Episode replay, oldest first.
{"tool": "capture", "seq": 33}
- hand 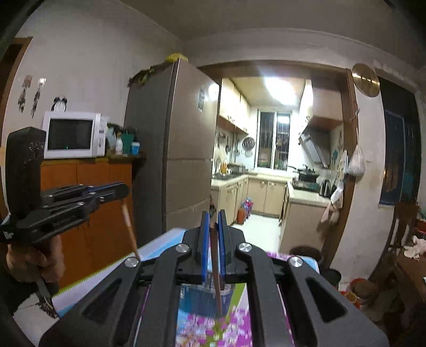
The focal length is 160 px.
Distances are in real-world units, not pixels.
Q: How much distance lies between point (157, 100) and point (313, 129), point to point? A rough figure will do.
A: About 79 inches
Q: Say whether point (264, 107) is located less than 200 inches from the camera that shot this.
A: Yes
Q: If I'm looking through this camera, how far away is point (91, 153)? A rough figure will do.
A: About 28 inches
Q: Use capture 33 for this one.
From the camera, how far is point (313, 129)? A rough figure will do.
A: About 75 inches
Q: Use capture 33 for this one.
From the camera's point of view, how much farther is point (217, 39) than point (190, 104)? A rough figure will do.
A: About 13 inches
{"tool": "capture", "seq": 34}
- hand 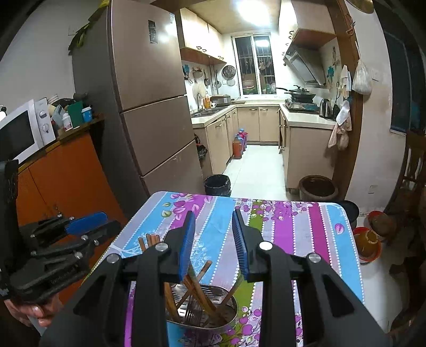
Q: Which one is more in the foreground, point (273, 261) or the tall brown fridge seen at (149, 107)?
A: Point (273, 261)
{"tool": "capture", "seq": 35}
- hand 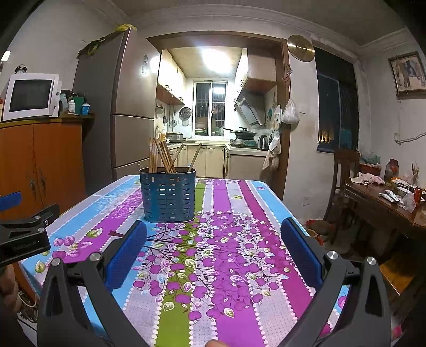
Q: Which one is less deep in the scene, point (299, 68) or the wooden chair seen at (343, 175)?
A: Point (299, 68)
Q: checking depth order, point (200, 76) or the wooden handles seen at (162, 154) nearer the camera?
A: The wooden handles seen at (162, 154)
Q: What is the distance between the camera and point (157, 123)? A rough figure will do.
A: About 116 inches
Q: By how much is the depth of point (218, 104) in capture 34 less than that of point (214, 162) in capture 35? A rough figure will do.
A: 26 inches
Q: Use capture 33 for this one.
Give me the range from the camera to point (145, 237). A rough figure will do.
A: About 45 inches
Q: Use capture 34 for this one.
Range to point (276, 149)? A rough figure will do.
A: About 109 inches
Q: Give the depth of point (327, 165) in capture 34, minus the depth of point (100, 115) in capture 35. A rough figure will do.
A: 19 inches
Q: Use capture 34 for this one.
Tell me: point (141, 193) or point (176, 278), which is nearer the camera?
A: Point (176, 278)
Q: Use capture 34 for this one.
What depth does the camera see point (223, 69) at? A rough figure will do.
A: About 110 inches
